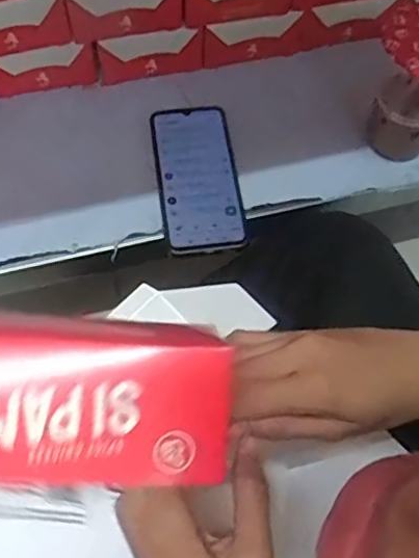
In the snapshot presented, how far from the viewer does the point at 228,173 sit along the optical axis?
0.619 metres

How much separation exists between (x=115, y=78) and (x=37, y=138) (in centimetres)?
11.4

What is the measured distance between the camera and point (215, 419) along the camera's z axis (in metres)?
0.267

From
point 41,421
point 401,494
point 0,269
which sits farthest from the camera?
point 0,269

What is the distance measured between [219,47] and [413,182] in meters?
0.252

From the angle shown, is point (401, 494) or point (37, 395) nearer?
point (401, 494)

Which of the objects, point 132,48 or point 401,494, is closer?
point 401,494

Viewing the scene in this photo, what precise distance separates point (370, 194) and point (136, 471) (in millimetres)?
458

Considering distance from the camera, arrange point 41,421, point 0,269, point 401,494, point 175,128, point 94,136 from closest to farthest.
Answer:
point 401,494
point 41,421
point 0,269
point 175,128
point 94,136

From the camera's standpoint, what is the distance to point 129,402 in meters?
0.260

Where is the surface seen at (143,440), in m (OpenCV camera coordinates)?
(-0.028, 0.068, 0.260)

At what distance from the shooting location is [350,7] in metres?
0.685

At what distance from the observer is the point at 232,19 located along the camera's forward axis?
0.647 meters

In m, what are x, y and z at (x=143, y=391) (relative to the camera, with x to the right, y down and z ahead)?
(-0.028, 0.048, 0.261)

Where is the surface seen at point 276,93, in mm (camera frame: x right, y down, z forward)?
(77, -216, 722)

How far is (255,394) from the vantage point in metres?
0.329

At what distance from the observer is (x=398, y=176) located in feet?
2.114

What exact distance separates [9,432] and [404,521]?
0.646 ft

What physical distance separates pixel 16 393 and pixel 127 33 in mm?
468

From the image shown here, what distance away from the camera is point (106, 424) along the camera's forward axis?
258 mm

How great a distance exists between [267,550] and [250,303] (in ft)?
0.883

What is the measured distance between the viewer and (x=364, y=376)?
333mm

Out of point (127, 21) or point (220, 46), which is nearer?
point (127, 21)
